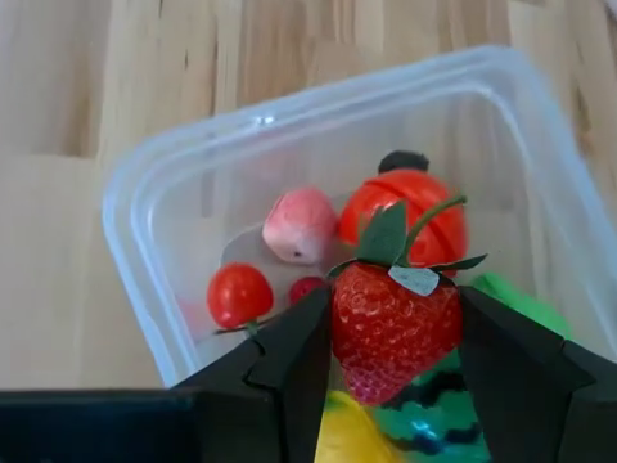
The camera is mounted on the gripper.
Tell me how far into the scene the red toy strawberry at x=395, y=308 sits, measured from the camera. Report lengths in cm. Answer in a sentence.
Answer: From the lens, the red toy strawberry at x=395, y=308 is about 9.2 cm away.
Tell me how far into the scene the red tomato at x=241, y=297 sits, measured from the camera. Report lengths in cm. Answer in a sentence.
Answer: From the lens, the red tomato at x=241, y=297 is about 16.2 cm away.
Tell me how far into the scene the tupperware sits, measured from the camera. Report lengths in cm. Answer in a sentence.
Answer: From the lens, the tupperware is about 24.2 cm away.
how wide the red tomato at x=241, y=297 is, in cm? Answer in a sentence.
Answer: The real width of the red tomato at x=241, y=297 is roughly 2.4 cm.
